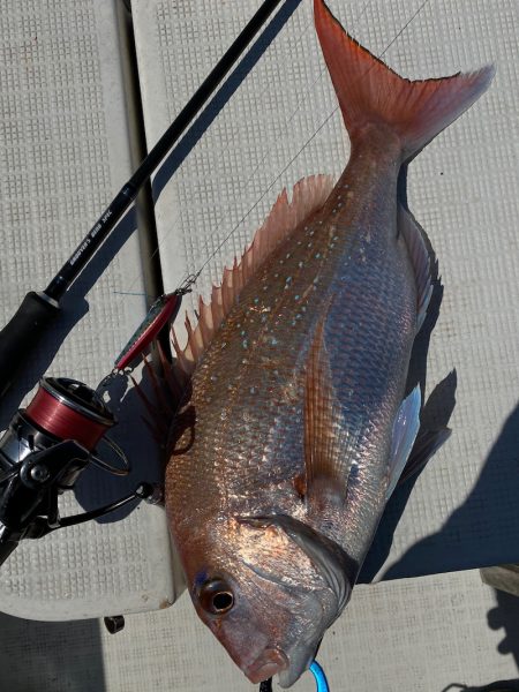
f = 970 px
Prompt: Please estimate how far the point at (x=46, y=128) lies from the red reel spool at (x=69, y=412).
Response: 21.5 cm

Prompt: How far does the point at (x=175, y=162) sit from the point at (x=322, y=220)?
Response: 12.1 cm

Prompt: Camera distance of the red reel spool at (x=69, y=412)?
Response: 53.9 cm

